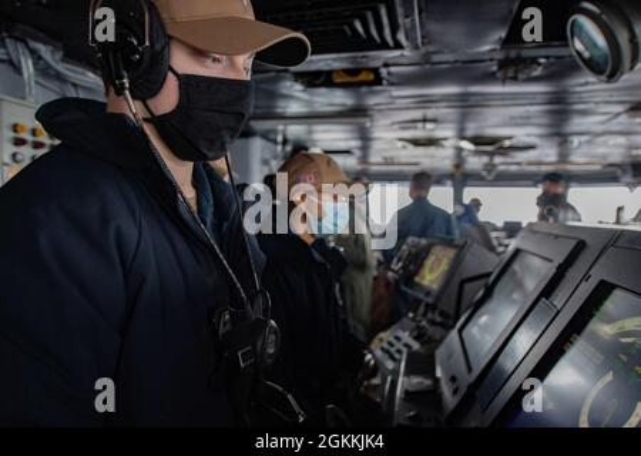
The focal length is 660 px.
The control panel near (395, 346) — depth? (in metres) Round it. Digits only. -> 2.3
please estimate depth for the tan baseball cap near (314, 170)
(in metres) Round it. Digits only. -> 2.0
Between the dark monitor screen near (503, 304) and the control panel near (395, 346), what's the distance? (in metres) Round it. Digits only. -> 0.7
